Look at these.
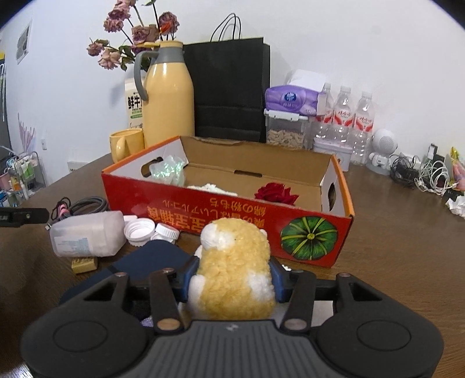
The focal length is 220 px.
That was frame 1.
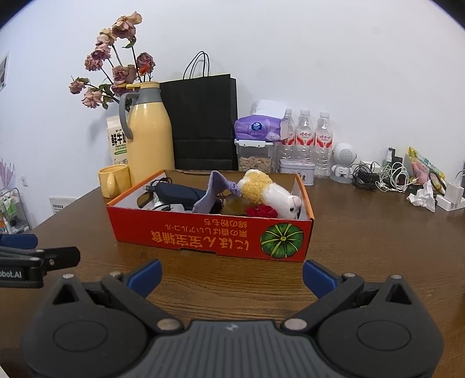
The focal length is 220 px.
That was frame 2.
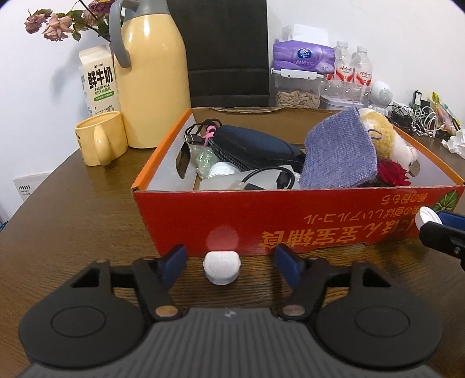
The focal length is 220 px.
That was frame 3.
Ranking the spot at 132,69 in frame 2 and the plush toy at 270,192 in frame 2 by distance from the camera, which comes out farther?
the spot at 132,69 in frame 2
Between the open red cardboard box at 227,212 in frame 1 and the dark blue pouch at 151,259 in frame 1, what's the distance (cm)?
9.0 cm
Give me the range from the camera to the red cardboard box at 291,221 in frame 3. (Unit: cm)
14.7 cm
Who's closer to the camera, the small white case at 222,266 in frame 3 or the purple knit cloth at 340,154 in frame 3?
the small white case
